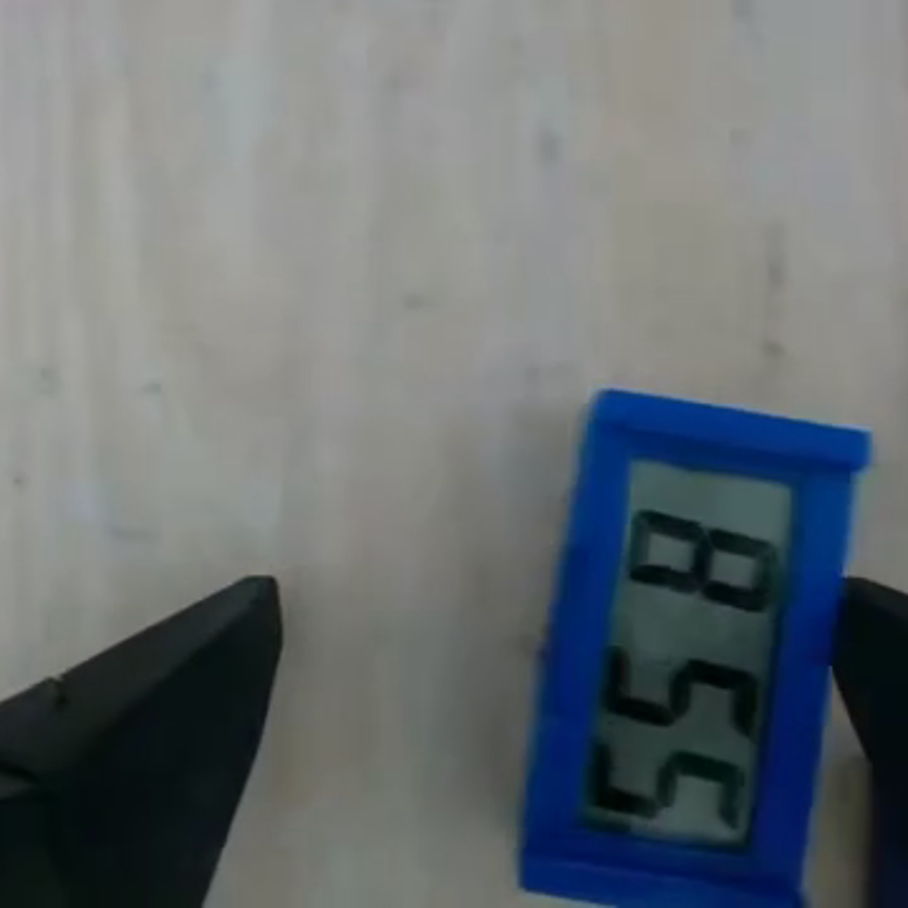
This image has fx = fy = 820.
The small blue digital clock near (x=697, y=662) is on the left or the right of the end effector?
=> My answer: right.
